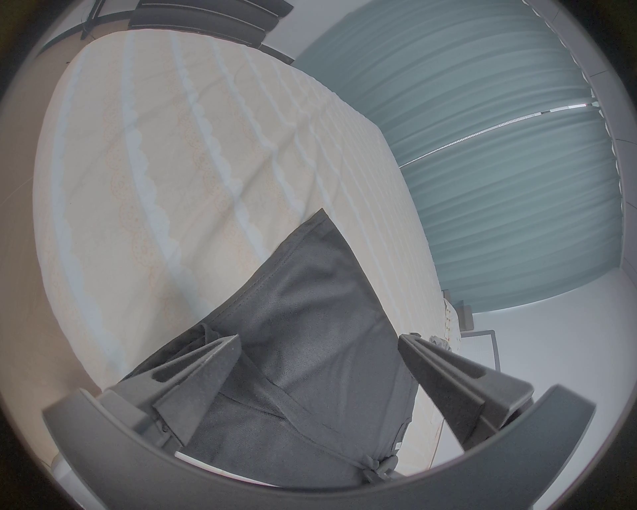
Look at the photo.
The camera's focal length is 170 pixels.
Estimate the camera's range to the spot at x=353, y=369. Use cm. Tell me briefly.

21.7 centimetres from the camera.

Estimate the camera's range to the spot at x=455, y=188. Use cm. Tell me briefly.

112.2 centimetres from the camera.

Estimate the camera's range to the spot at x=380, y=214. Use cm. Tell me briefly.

44.5 centimetres from the camera.

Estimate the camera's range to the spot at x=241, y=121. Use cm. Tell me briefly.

17.8 centimetres from the camera.

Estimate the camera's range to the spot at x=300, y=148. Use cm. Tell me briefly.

25.3 centimetres from the camera.

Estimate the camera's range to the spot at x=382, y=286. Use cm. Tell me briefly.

35.3 centimetres from the camera.

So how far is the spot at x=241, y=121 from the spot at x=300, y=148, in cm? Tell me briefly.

approx 10.4 centimetres

